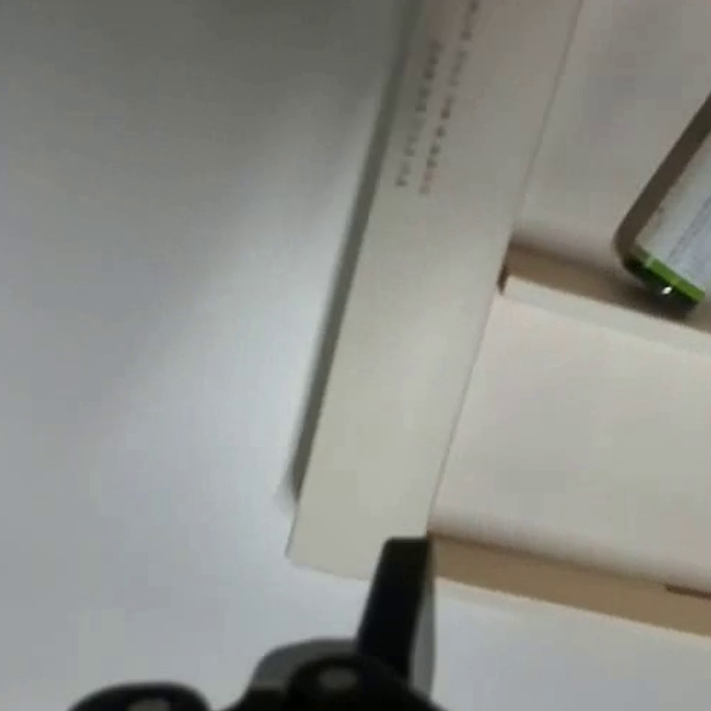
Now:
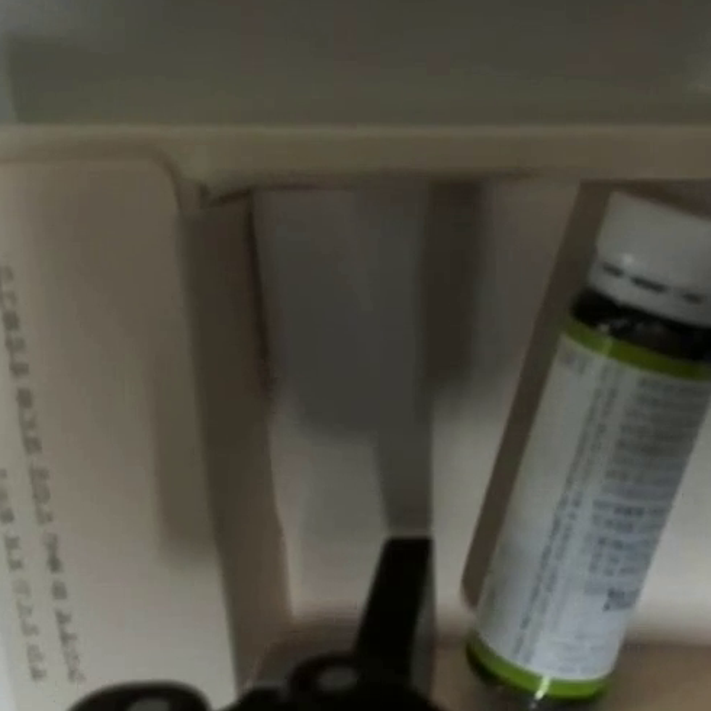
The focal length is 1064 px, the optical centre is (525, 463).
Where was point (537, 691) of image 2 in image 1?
[670, 285]
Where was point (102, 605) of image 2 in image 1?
[460, 149]
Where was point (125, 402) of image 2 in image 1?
[527, 28]
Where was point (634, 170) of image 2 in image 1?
out of view
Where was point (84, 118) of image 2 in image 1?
out of view
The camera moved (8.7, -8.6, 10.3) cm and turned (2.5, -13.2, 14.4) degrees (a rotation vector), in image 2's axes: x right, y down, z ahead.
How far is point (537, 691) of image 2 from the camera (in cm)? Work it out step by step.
Match in image 1: (670, 285)
Lens distortion: small
Corrected for the turn = (670, 285) rotated by (-2.5, 13.2, -14.4) degrees = (881, 260)
Shift in y = 260 - 691 = -431 px
Pixels from centre = 260 - 463 = -203 px
Depth = (focal length * move down - pixels from centre * move ahead) / shift = (1064 * (-8.6) - (-203) * 10.3) / (-431) = (-9150.4 - (-2090.9)) / (-431) = -7059.5 / (-431) = 16.4 cm
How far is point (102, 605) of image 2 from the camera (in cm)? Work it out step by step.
Match in image 1: (460, 149)
Lens distortion: small
Corrected for the turn = (460, 149) rotated by (-2.5, 13.2, -14.4) degrees = (633, 192)
Shift in x = 633 - 102 = 531 px
Pixels from centre = 633 - 525 = 108 px
Depth = (focal length * move right - pixels from centre * move ahead) / shift = (1064 * 8.7 - 108 * 10.3) / 531 = (9256.8 - 1112.4) / 531 = 8144.4 / 531 = 15.3 cm
